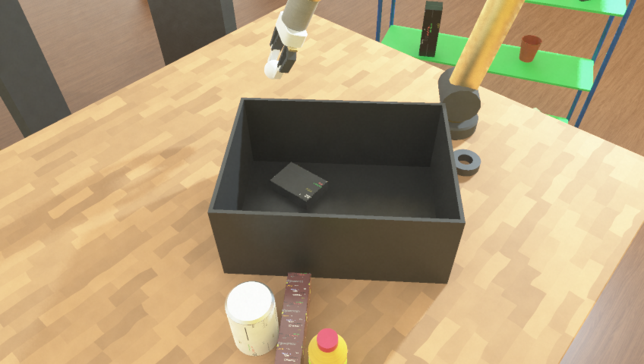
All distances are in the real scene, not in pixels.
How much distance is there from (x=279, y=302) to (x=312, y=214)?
188 mm

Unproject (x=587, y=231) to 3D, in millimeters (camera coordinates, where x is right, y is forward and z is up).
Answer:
(510, 969, -95)

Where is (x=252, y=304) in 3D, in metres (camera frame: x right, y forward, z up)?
(-0.103, 0.746, -0.181)

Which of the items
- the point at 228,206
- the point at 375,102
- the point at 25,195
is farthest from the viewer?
the point at 25,195

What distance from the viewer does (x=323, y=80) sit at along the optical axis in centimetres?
133.1

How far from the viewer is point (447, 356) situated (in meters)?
0.800

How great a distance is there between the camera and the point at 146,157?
1133 millimetres

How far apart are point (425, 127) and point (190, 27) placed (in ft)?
4.258

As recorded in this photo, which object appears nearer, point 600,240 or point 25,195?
point 600,240

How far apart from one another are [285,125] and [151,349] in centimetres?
49.0

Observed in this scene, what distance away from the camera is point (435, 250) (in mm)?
825

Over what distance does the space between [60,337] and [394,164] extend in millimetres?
709

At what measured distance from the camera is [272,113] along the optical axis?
1015 millimetres

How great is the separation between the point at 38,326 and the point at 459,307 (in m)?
0.710

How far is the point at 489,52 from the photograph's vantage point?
101.3cm

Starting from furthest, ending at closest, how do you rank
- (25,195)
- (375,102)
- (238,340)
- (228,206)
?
(25,195)
(375,102)
(228,206)
(238,340)

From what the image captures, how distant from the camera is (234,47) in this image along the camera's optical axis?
1.450 metres

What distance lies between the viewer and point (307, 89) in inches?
51.24

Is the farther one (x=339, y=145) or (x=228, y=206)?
(x=339, y=145)

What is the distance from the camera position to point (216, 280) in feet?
2.966

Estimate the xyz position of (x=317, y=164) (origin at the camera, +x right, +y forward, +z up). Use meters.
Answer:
(-0.009, 1.103, 0.037)

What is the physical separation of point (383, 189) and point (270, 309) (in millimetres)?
407
